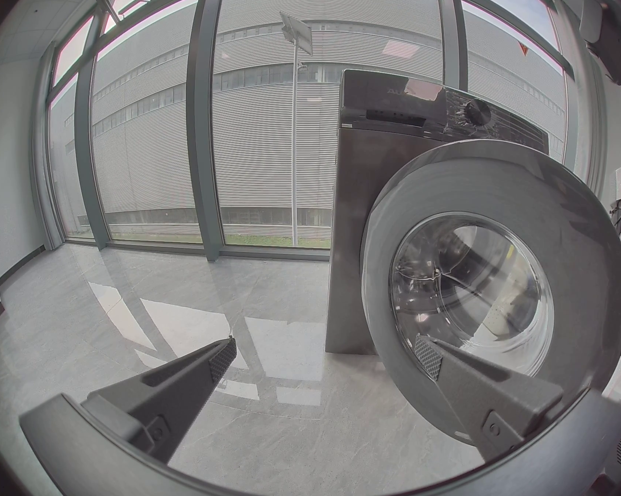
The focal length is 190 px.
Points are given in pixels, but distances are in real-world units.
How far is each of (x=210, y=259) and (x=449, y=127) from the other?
54.98 inches

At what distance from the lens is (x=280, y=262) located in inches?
49.64

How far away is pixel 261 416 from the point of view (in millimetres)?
453

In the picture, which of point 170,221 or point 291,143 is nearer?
point 291,143

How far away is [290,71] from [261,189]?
2.374ft

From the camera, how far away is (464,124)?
0.894 feet

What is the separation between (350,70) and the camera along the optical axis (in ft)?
0.90

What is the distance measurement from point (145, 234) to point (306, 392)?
68.42 inches

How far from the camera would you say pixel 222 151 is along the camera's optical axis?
1.06m

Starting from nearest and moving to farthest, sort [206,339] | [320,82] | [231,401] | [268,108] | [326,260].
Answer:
[231,401]
[206,339]
[320,82]
[268,108]
[326,260]

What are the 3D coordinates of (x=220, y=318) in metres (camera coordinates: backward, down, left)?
(-0.805, 0.323, 0.413)

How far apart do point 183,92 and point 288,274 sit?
1.35 m

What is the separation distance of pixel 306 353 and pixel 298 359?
4.0 centimetres

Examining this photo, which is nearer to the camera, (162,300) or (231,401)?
(231,401)

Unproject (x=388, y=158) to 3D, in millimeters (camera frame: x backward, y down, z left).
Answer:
(-343, -179, -154)

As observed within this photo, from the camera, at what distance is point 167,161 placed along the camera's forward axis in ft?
3.53

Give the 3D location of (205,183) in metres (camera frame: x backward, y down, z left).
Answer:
(-1.069, -0.392, 0.654)

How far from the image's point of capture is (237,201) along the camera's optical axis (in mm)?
1207

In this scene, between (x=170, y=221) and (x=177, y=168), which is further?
(x=170, y=221)

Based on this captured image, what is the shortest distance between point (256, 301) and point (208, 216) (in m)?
0.65

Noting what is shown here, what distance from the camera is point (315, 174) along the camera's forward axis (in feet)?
3.55

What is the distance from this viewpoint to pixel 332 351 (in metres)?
0.64

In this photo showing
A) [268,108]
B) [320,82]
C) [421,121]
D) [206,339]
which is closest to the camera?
[421,121]
